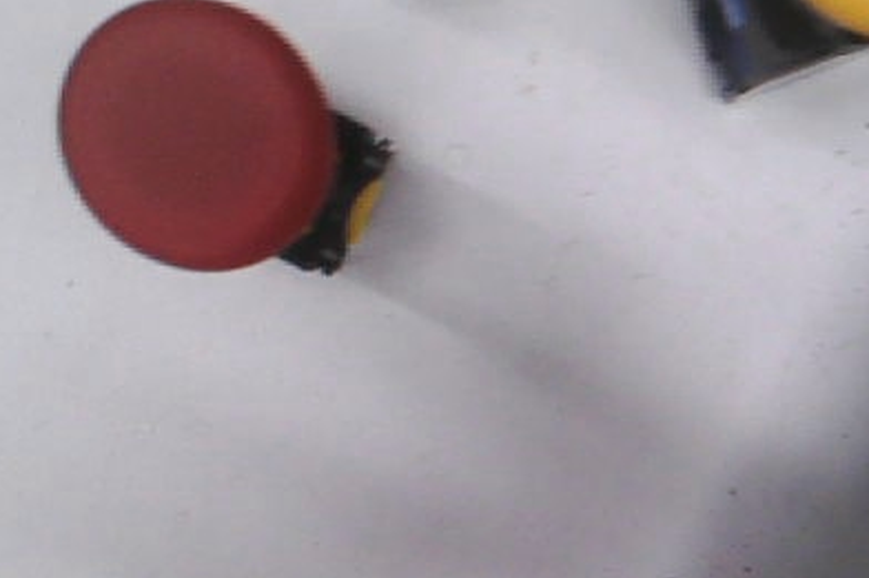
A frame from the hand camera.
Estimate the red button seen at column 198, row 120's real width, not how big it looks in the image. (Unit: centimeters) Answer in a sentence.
From the image, the width of the red button seen at column 198, row 120 is estimated at 3.7 cm.
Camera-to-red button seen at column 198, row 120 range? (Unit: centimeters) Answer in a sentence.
The z-distance from the camera to the red button seen at column 198, row 120 is 15.5 cm.
